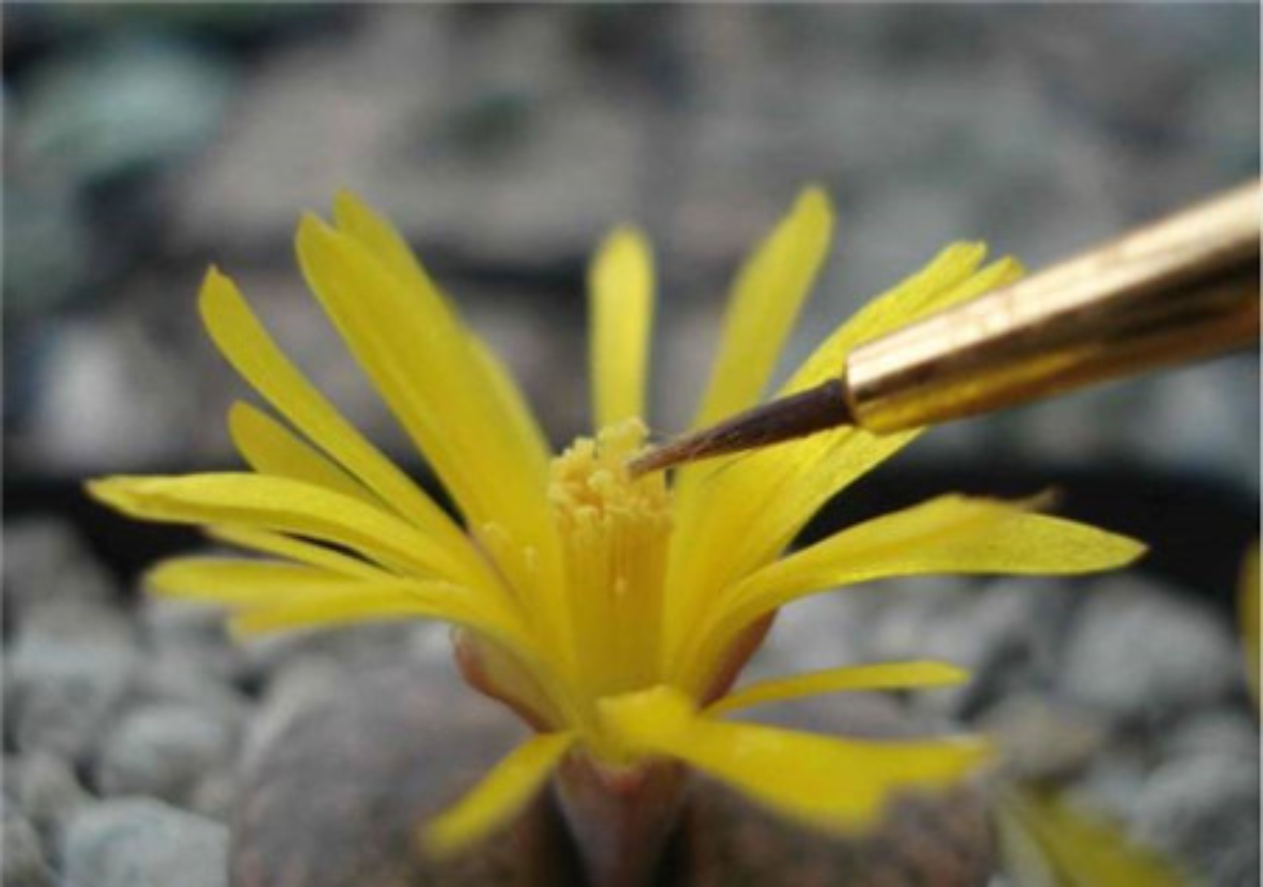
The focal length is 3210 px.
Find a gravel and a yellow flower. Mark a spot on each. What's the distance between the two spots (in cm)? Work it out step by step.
Gravel: at (1146, 652), depth: about 11.5 cm
Yellow flower: at (579, 526), depth: about 8.3 cm
Difference in the image plane: about 2.1 cm
Depth difference = 11.5 - 8.3 = 3.2 cm
Straight-line distance = sqrt(difference in the image plane^2 + depth difference^2) = sqrt(2.1^2 + 3.2^2) = 3.8 cm
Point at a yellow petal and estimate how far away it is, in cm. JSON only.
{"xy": [930, 554], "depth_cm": 8.2}
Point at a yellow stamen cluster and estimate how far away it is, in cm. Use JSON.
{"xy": [610, 559], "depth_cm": 8.3}
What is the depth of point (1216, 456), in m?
0.125
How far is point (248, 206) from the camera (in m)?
0.148
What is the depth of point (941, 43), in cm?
16.5
